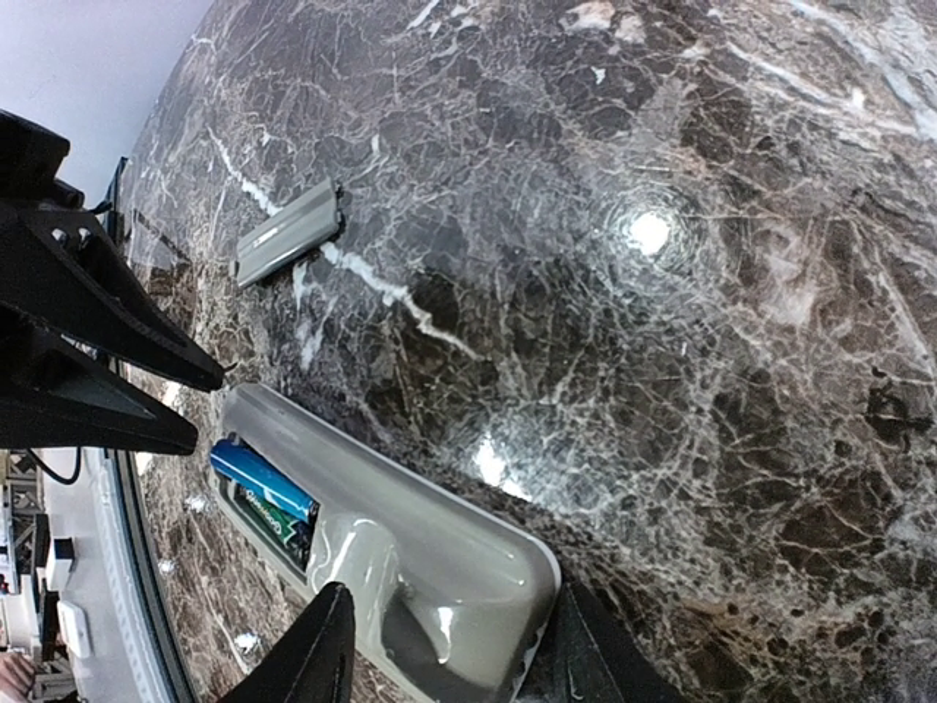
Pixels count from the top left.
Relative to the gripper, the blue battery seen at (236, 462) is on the left.
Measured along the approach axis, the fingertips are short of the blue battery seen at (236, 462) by 4.7 cm.
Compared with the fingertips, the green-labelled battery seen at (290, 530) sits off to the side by 4.5 cm left.
